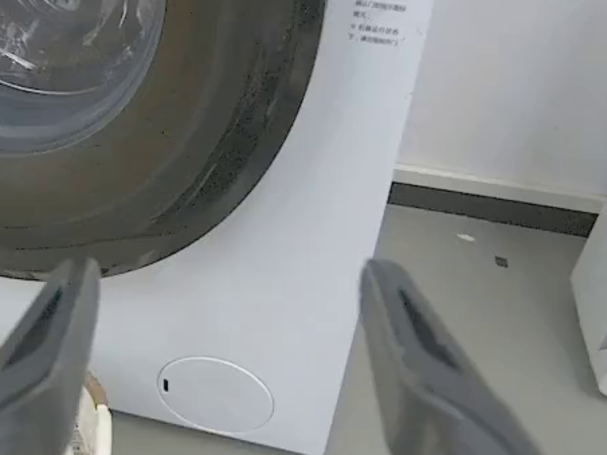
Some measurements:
As the crow flies, the door at column 247, row 99 to the point at column 305, row 399 is 31.4 cm.
From the camera's viewpoint, the farther of the door at column 247, row 99 and the point at column 504, row 145 is the point at column 504, row 145.
In this image, the depth of the point at column 114, row 184 is roughly 44.8 cm.
The depth at the point at column 219, row 305 is 54.3 cm.
